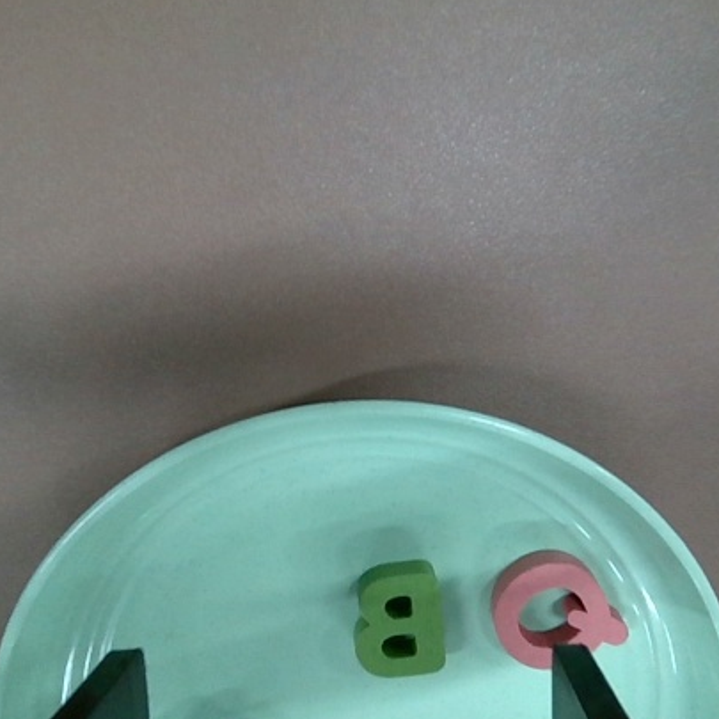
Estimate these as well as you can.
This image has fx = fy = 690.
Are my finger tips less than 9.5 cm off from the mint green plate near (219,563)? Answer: Yes.
